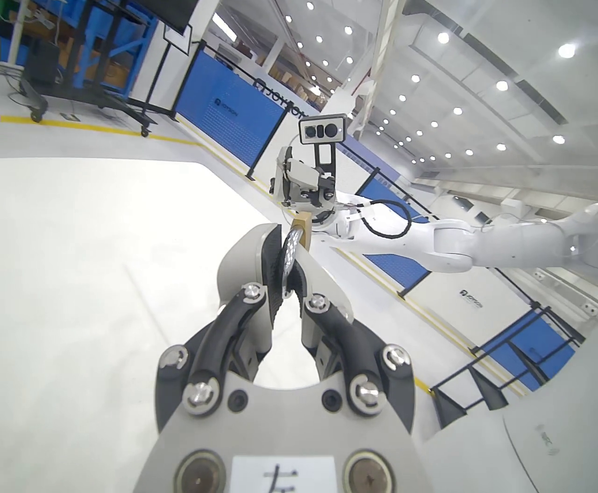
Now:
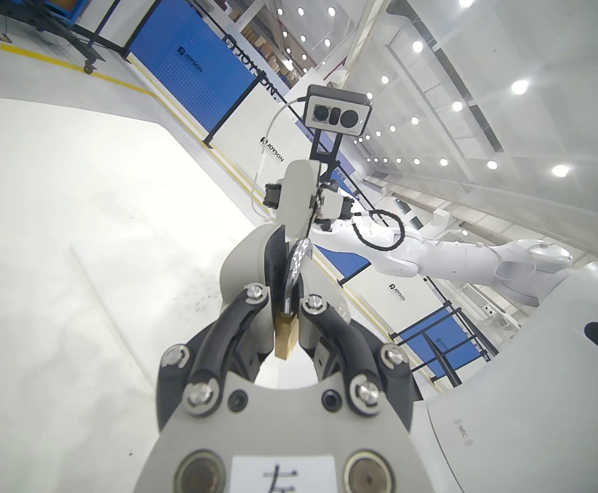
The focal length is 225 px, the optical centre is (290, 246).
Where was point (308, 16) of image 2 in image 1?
[327, 41]
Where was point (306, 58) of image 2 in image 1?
[331, 80]
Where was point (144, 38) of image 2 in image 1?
[186, 98]
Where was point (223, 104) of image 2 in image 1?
[259, 139]
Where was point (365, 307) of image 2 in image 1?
[436, 320]
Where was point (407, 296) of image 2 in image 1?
[484, 302]
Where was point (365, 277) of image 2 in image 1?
[429, 285]
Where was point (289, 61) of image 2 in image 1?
[316, 87]
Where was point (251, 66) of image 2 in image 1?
[281, 101]
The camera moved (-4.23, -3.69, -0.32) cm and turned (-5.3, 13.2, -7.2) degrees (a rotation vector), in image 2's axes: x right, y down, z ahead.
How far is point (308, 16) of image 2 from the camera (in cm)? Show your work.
In image 1: (327, 41)
Lens distortion: too large to triangulate
Depth ≈ 480.8 cm
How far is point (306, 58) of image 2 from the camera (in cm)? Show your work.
In image 1: (331, 80)
Lens distortion: too large to triangulate
Depth ≈ 544.5 cm
